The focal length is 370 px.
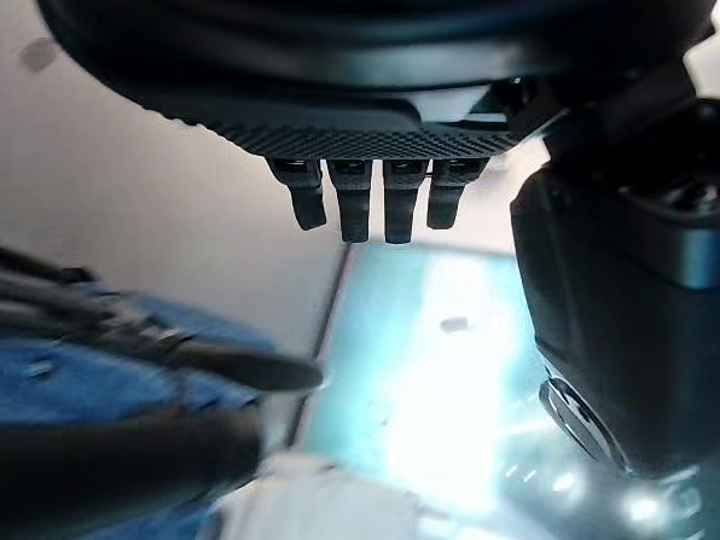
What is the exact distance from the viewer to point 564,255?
57 millimetres

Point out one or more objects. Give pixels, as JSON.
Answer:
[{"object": "blurred blue seat", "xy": [58, 378]}]

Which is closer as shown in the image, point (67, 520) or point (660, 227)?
point (660, 227)

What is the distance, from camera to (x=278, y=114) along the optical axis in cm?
6.0

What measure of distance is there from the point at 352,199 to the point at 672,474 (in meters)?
0.125

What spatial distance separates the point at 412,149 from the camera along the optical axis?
0.078 meters

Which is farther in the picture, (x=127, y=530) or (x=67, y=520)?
(x=127, y=530)

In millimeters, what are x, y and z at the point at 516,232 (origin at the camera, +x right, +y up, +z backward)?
(29, 7, -66)

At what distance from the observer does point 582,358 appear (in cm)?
6.4

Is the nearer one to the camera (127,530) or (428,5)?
(428,5)

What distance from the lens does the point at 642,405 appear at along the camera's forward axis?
0.188 feet

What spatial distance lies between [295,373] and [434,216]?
0.393 metres

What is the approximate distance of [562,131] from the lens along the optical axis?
52 mm

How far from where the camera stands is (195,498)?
0.145 meters

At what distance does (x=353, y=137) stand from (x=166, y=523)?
205mm

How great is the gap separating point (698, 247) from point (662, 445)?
0.039 meters

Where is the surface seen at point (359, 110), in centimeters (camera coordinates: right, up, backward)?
(0.0, 2.5, -5.9)

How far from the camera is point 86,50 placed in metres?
0.052
